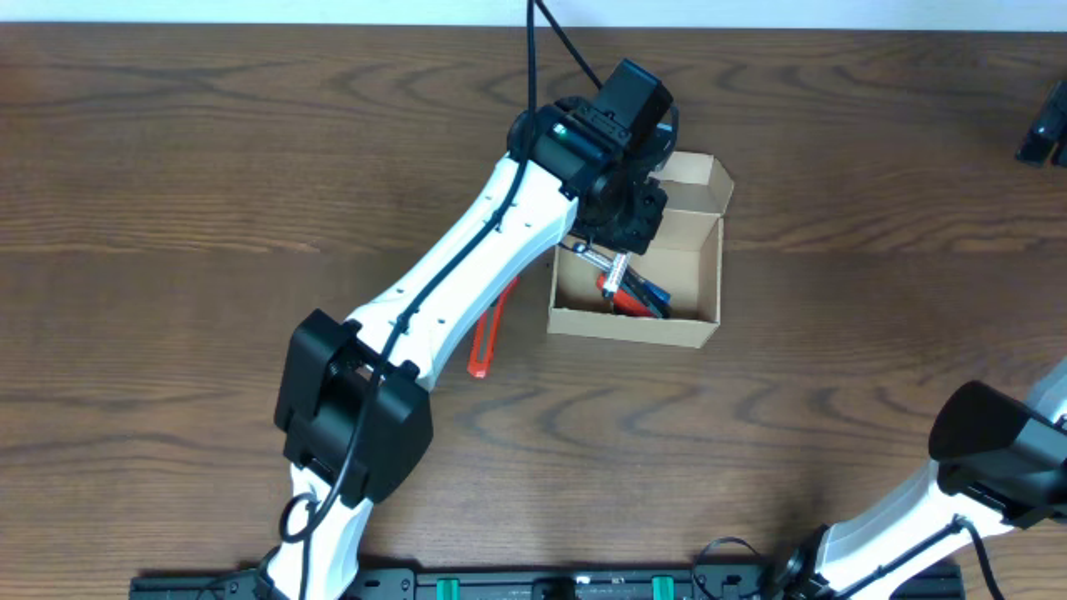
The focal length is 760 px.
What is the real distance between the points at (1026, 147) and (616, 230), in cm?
33.6
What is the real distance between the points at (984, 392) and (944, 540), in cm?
13.7
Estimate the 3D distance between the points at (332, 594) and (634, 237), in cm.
41.4
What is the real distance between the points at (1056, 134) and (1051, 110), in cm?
1.9
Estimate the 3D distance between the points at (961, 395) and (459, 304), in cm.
35.8
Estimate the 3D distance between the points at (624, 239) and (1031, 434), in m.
0.364
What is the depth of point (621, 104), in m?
0.598
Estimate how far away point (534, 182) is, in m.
0.529
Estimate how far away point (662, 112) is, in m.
0.627
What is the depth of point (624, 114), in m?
0.597
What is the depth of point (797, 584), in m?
0.708
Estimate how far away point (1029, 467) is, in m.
0.445
